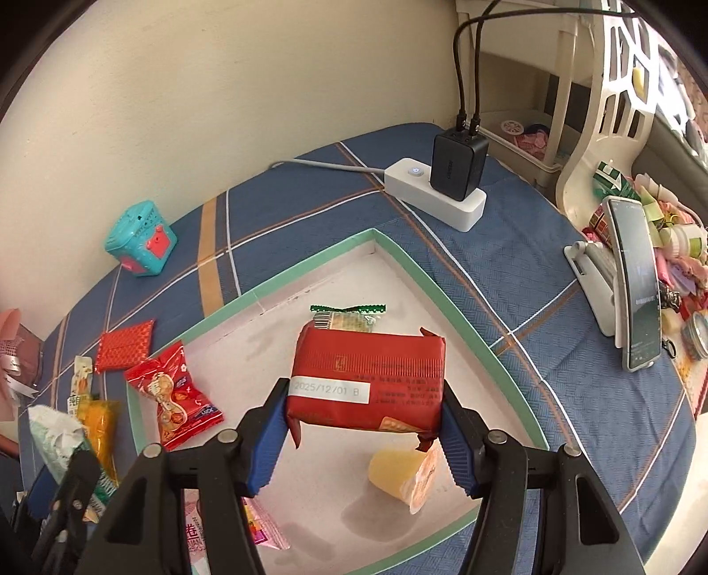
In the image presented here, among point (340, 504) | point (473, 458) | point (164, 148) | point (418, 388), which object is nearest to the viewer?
point (473, 458)

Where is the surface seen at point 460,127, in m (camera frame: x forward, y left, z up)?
(0.196, -0.094, 0.170)

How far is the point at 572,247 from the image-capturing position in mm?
227

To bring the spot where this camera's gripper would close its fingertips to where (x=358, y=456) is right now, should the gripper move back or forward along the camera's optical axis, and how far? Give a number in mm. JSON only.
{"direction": "forward", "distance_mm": 43}

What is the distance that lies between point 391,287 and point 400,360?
0.457 feet

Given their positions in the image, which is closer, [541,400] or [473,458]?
[473,458]

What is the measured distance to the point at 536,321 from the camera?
20.3 centimetres

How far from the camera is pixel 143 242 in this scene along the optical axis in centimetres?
26.0

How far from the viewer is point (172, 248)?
1.052ft

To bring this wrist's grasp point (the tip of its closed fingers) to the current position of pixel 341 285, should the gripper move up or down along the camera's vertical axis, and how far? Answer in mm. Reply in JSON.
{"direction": "up", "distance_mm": 61}

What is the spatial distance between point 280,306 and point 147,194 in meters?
0.318

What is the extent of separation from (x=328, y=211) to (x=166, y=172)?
273mm

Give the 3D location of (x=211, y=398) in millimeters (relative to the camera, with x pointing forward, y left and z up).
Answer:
(206, 129, -76)

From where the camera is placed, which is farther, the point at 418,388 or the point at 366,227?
the point at 366,227

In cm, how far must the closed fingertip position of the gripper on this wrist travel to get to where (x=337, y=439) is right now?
7.7

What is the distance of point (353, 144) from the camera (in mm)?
381

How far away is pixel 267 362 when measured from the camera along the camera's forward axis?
21.7 cm

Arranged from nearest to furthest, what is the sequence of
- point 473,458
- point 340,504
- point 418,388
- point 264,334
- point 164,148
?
point 473,458
point 418,388
point 340,504
point 264,334
point 164,148

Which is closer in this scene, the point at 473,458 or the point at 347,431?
the point at 473,458

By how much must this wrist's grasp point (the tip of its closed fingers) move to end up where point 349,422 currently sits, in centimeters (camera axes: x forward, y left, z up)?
(-3.3, 0.5, -0.5)

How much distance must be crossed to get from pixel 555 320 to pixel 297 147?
42.3 cm

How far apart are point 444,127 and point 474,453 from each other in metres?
0.569

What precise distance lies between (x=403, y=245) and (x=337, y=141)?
26.9 centimetres

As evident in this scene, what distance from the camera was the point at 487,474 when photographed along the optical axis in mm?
63

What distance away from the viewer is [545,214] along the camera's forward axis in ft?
0.865

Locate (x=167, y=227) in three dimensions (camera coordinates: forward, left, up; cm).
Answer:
(30.6, 27.3, 12.1)

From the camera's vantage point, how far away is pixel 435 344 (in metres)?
0.106
